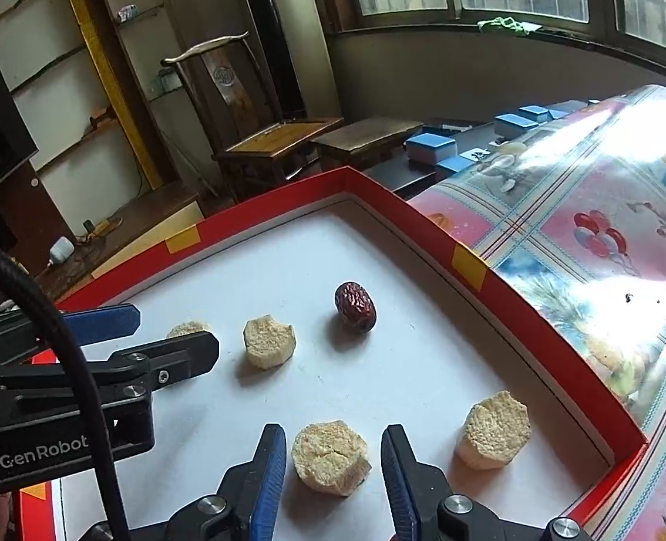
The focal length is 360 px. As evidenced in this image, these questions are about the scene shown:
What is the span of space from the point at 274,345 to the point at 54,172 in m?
1.96

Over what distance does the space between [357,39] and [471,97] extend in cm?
68.1

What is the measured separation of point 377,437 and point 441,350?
0.05 m

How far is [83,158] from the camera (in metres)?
1.49

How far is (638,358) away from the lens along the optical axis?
0.14 meters

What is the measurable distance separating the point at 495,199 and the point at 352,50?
1.78 metres

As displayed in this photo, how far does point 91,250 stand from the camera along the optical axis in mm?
1468

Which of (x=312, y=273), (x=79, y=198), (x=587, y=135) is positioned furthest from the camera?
(x=79, y=198)

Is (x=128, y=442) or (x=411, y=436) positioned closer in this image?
(x=128, y=442)

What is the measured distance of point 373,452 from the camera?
0.13 m

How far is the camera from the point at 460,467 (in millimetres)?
122

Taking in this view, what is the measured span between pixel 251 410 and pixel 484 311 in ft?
0.42

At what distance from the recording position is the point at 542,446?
12.1 cm

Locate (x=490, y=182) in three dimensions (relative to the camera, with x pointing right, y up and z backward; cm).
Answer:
(11.9, 7.2, -25.4)

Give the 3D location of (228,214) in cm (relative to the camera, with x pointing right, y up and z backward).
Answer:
(-7.4, 4.2, -25.2)

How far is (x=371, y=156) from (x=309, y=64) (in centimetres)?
77.2

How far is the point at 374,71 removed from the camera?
161.3cm

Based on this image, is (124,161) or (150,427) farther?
(124,161)

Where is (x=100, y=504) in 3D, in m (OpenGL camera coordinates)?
(-0.118, -0.109, -0.124)

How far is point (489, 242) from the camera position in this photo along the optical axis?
227 mm

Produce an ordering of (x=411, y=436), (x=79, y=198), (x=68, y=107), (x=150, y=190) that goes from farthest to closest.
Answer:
1. (x=150, y=190)
2. (x=79, y=198)
3. (x=68, y=107)
4. (x=411, y=436)

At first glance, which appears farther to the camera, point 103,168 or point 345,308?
point 103,168

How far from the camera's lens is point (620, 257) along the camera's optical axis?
198 millimetres
